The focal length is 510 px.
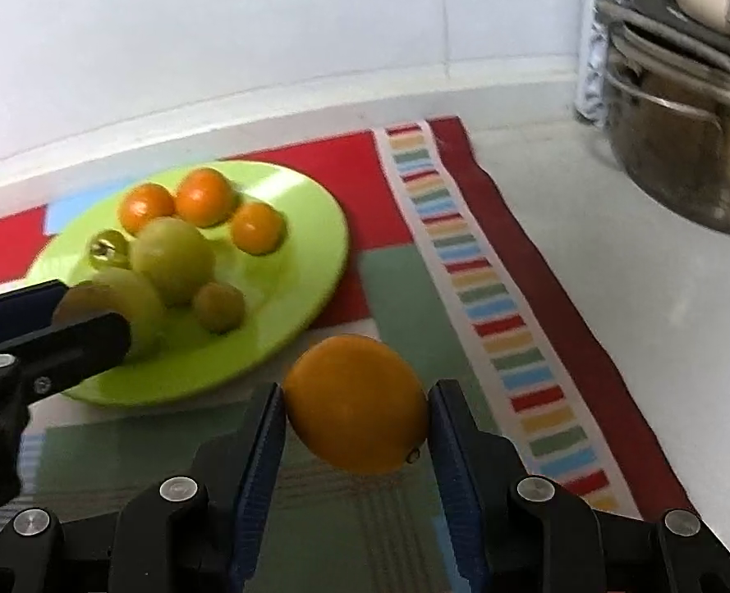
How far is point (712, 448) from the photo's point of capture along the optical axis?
19.1 centimetres

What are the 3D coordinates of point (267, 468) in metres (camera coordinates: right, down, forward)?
(-0.019, 0.035, 0.096)

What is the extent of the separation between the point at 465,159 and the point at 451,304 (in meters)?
0.15

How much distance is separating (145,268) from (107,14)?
21.4cm

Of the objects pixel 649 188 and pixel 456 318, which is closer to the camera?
pixel 456 318

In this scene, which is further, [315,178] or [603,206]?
[315,178]

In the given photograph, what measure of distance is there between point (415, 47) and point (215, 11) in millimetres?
163

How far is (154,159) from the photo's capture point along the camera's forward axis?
0.38m

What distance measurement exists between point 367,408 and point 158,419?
0.16 meters

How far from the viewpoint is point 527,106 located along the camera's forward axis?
1.348 feet

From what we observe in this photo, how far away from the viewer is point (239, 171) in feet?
1.18

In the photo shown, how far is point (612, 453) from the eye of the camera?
0.20 meters

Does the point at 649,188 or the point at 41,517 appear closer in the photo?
the point at 41,517

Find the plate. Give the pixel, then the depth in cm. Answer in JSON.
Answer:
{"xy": [316, 260], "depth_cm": 28.4}

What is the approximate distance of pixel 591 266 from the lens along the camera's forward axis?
28.8 centimetres

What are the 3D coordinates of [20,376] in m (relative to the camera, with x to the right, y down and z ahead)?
(-0.089, 0.023, 0.108)

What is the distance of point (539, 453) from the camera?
0.20 metres

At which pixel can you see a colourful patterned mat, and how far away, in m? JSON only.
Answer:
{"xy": [480, 317], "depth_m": 0.266}

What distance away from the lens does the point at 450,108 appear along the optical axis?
0.40 metres
